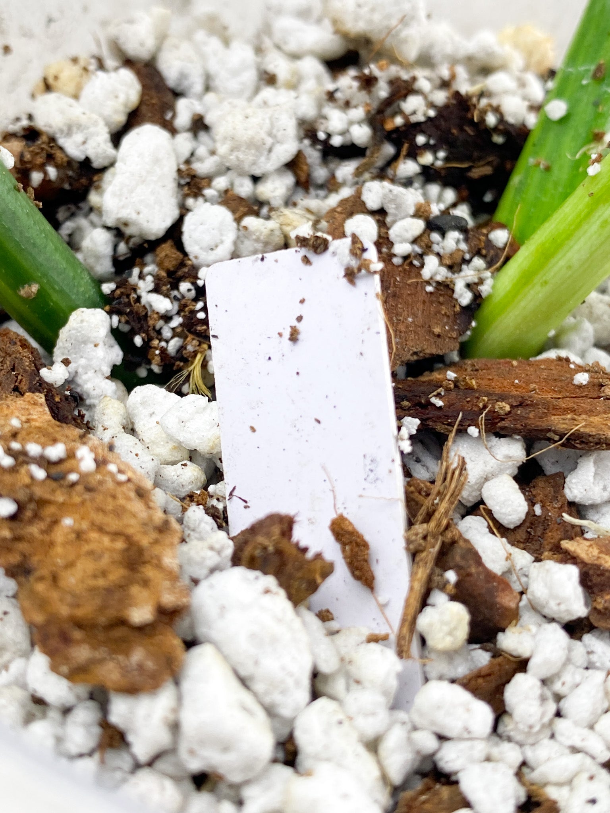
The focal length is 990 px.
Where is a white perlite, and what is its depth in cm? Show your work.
Location: (257, 636)
Edges: (215, 574), (304, 706)
Apparent size = sqrt((304 - 215)^2 + (706 - 574)^2) = 159 px
Real size ≈ 1.2 cm
Distance = focal length * real size / apparent size = 990 * 1.2 / 159 = 7.5 cm
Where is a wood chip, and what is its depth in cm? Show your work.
Location: (429, 539)
Edges: (398, 654), (456, 422)
Apparent size = sqrt((456 - 398)^2 + (654 - 422)^2) = 239 px
Real size ≈ 2.0 cm
Distance = focal length * real size / apparent size = 990 * 2.0 / 239 = 8.3 cm
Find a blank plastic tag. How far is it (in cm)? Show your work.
Location: (313, 419)
Edges: (264, 257), (401, 702)
Apparent size = sqrt((401 - 264)^2 + (702 - 257)^2) = 466 px
Real size ≈ 4.1 cm
Distance = focal length * real size / apparent size = 990 * 4.1 / 466 = 8.7 cm
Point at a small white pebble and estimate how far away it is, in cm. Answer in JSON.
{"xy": [445, 626], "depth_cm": 8.1}
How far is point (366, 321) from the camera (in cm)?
8.6
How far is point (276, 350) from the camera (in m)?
0.090
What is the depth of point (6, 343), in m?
0.094
